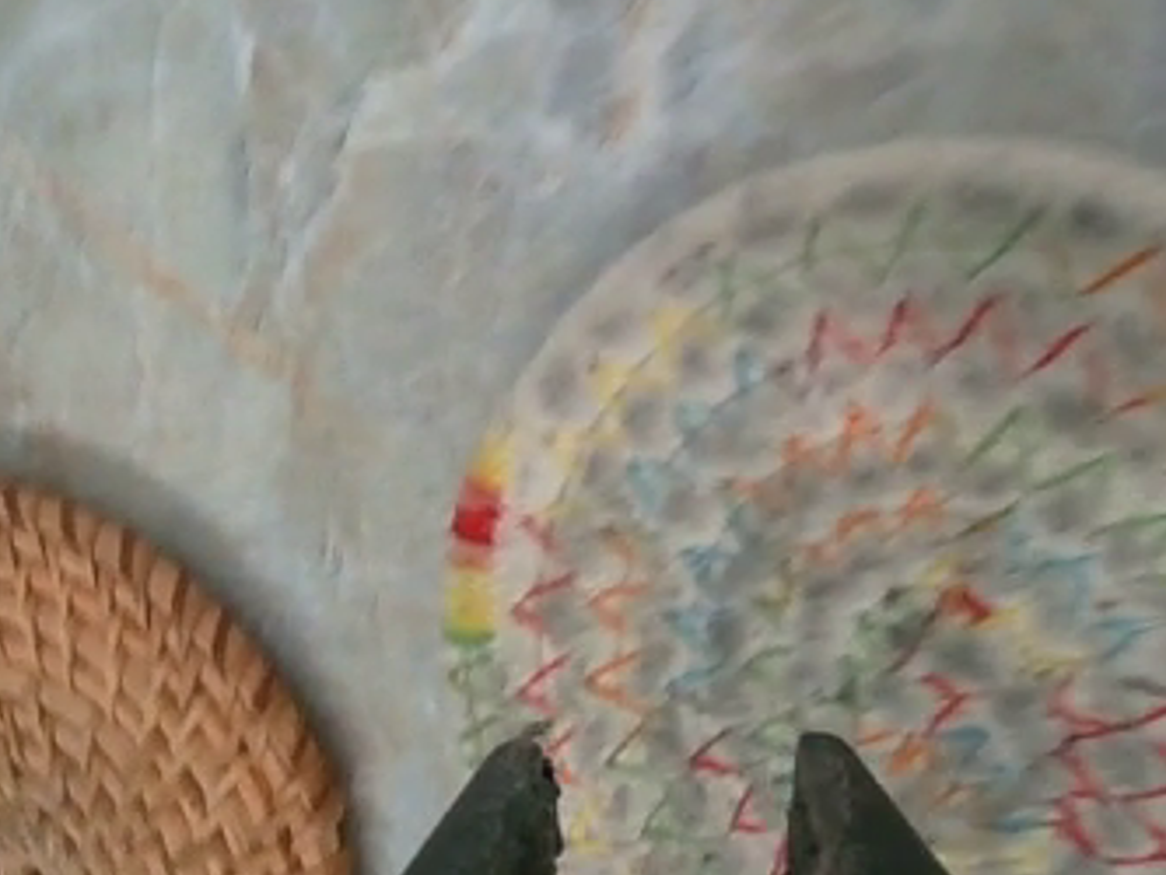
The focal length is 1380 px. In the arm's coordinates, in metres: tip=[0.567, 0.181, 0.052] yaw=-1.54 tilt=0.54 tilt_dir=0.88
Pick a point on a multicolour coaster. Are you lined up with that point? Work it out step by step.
Multicolour coaster: pixel (996, 463)
Spot straight below the gripper: (832, 637)
Gap right in the image ≈ 0.015 m
Gap up in the image ≈ 0.017 m
Image right, in the arm's axes = (cos(yaw), sin(yaw)) = (cos(-1.54), sin(-1.54)) = (0.031, -1.000)
Image up, in the arm's axes = (-sin(yaw), cos(yaw)) = (1.000, 0.031)
Move = gap right × image right + gap up × image up = 0.015 × (0.031, -1.000) + 0.017 × (1.000, 0.031) = (0.017, -0.014) m
New position = tip + move = (0.567, 0.181) + (0.017, -0.014) = (0.584, 0.167) m
Distance to move = √(0.017² + (-0.014)²) = 0.022 m
Lined up (within 0.02 m)? 0.022 ≥ 0.02, so no
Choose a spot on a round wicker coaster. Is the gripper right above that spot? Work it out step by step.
Round wicker coaster: pixel (54, 806)
Spot straight below the gripper: (832, 637)
Gap right in the image ≈ -0.103 m
Gap up in the image ≈ -0.038 m
Image right, in the arm's axes = (cos(yaw), sin(yaw)) = (cos(-1.54), sin(-1.54)) = (0.031, -1.000)
Image up, in the arm's axes = (-sin(yaw), cos(yaw)) = (1.000, 0.031)
Move = gap right × image right + gap up × image up = -0.103 × (0.031, -1.000) + (-0.038) × (1.000, 0.031) = (-0.041, 0.102) m
New position = tip + move = (0.567, 0.181) + (-0.041, 0.102) = (0.526, 0.283) m
Distance to move = √((-0.041)² + 0.102²) = 0.110 m
Lined up (within 0.02 m)? 0.110 ≥ 0.02, so no
